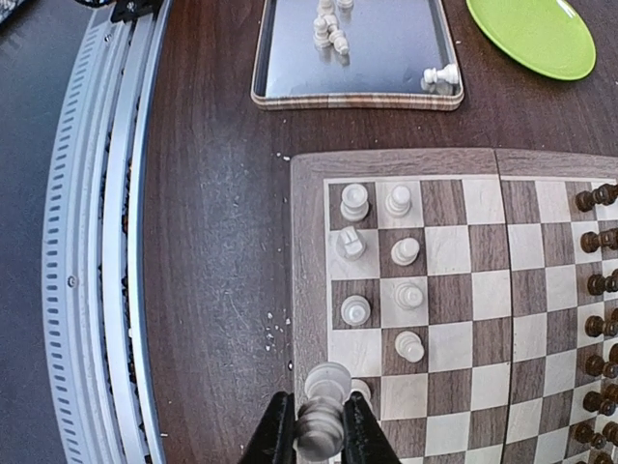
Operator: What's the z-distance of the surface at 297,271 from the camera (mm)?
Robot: 202 mm
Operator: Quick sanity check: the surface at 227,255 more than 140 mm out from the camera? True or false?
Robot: true
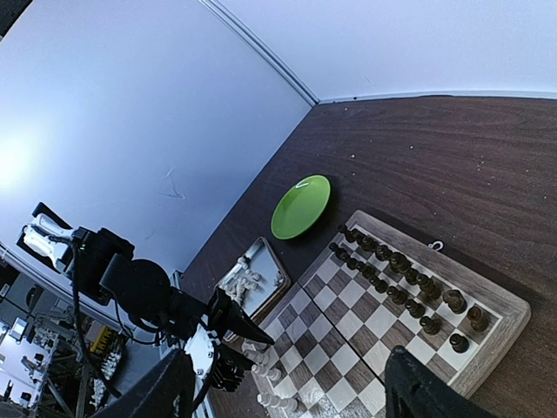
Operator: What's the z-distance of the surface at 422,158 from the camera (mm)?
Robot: 432 mm
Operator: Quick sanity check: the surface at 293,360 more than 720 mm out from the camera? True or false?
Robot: false
